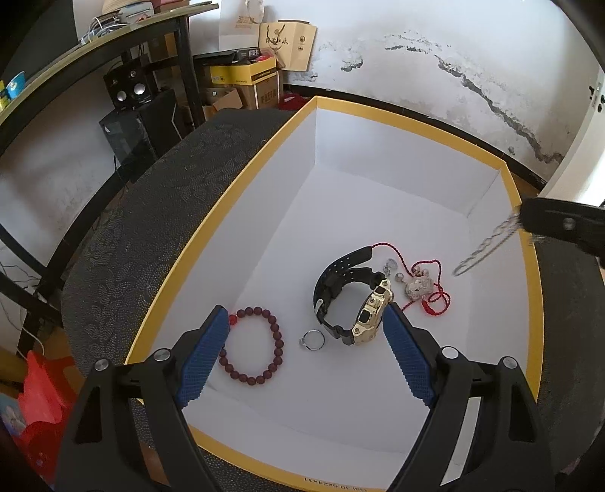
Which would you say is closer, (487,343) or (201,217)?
(487,343)

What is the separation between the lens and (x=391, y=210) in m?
0.270

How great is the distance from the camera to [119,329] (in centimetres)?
18.7

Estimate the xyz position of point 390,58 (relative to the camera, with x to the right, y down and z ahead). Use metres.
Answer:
(0.519, -1.117, 0.979)

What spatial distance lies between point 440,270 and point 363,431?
183mm

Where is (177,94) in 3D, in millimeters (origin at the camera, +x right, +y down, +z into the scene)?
(-544, -653, 738)

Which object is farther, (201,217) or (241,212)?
(201,217)

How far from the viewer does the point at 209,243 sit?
0.140m

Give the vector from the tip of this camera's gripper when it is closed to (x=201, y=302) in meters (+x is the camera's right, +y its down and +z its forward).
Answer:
(-0.071, 0.005, 0.018)

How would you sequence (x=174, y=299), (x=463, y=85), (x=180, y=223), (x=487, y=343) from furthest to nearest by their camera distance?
(x=463, y=85) → (x=180, y=223) → (x=487, y=343) → (x=174, y=299)

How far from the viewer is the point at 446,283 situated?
0.218 meters

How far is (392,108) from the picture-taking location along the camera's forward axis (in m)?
1.246

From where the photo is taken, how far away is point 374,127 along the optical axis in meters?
0.231

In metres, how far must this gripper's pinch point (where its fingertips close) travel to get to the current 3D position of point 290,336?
0.079

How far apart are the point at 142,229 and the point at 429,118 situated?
1.611 metres

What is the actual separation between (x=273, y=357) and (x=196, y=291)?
0.299ft

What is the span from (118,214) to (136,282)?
142mm

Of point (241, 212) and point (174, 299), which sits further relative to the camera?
point (241, 212)

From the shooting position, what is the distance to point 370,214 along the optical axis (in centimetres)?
26.7

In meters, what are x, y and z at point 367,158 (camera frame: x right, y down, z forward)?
(0.081, -0.109, 0.269)

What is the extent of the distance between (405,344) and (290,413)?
134 millimetres

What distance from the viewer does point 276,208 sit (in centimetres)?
23.6

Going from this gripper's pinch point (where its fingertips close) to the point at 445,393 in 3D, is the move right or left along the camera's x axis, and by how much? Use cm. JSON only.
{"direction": "right", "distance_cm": 4.3}

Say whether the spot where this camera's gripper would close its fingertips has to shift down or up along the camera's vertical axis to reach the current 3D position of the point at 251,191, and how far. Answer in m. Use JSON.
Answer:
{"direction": "up", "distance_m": 0.076}

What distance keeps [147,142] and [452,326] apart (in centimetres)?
105.2

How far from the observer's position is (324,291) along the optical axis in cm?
19.5

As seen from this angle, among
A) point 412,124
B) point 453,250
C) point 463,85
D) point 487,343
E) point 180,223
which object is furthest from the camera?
point 463,85
